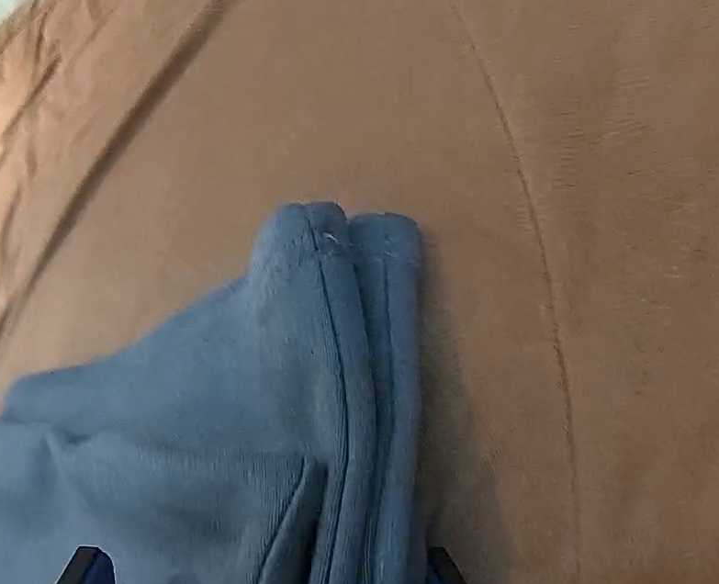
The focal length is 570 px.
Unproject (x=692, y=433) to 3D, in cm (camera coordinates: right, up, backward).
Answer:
(6.0, -2.1, -8.9)

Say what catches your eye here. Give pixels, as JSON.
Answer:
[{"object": "garment", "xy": [174, 456]}]

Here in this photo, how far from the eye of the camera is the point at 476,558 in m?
0.10

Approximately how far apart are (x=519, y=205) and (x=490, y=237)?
1.0cm

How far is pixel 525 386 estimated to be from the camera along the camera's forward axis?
11.1 centimetres

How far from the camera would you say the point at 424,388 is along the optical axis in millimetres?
122

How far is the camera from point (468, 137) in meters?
0.15

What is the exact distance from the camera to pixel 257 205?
0.18m

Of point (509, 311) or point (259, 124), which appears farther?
point (259, 124)

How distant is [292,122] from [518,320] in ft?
0.36

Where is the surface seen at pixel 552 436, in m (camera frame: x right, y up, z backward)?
(0.037, -0.025, -0.104)

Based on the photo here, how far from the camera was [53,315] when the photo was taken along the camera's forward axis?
0.741 feet

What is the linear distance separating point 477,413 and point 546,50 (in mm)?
100

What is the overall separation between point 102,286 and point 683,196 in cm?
19.8

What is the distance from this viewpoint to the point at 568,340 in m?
0.11

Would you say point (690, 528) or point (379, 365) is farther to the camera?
point (379, 365)

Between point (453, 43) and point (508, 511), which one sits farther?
point (453, 43)

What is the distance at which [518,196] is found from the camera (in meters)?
0.13
